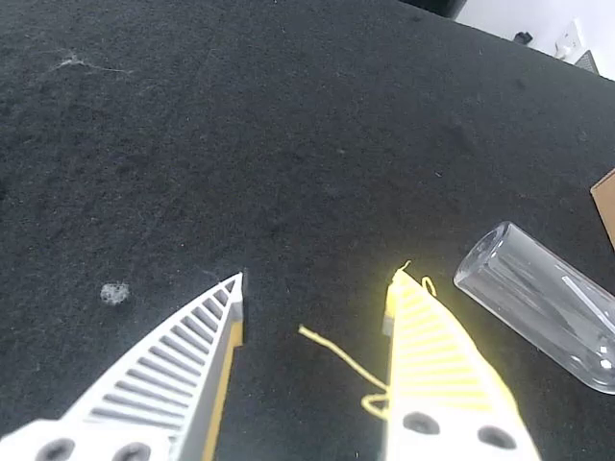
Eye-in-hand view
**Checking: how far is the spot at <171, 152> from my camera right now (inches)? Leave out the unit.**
9.4

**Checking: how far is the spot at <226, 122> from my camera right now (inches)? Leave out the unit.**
10.3

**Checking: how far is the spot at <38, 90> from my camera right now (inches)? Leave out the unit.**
9.6

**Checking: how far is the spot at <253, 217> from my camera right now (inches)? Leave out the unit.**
9.0

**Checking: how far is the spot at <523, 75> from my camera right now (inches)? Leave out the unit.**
14.6

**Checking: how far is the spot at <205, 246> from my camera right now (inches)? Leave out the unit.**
8.5

